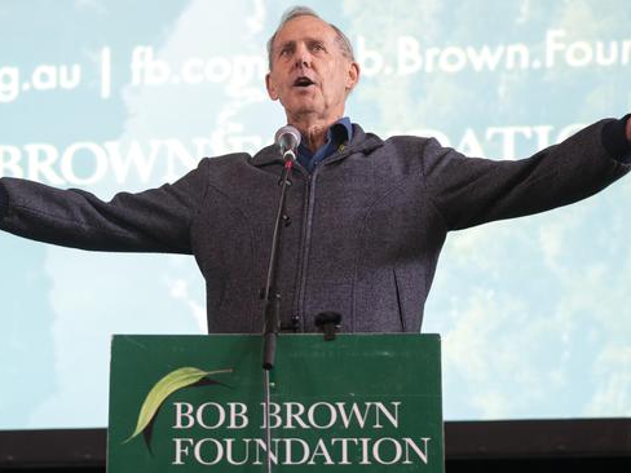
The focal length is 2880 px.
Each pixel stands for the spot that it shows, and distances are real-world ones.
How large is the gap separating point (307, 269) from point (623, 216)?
3164 millimetres

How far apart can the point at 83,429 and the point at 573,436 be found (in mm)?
1411

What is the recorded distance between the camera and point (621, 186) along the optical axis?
27.6ft

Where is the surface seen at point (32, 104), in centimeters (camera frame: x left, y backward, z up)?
(87, -884, 41)

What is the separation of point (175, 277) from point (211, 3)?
0.96 meters

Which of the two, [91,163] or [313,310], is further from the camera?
[91,163]

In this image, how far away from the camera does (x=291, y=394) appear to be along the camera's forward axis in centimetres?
432

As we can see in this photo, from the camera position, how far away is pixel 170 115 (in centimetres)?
872

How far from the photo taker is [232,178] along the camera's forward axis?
576 cm

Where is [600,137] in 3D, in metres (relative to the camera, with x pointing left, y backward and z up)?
(-0.49, -4.99, 0.17)

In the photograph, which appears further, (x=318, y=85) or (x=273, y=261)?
(x=318, y=85)

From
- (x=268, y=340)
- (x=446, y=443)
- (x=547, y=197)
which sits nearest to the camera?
(x=268, y=340)

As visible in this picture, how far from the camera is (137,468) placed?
14.1 ft

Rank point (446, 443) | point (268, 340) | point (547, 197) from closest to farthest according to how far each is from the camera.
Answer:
point (268, 340) < point (547, 197) < point (446, 443)

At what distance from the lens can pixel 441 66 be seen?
28.2ft

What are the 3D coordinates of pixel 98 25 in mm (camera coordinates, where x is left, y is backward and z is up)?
(672, -8932, 656)

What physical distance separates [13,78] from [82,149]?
399 millimetres

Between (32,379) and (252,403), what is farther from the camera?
(32,379)

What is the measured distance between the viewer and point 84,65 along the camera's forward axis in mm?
8869

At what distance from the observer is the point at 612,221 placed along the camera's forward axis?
8.35 m

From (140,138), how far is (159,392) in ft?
14.4

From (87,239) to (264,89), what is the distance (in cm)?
305

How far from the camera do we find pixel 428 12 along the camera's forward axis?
28.6 feet
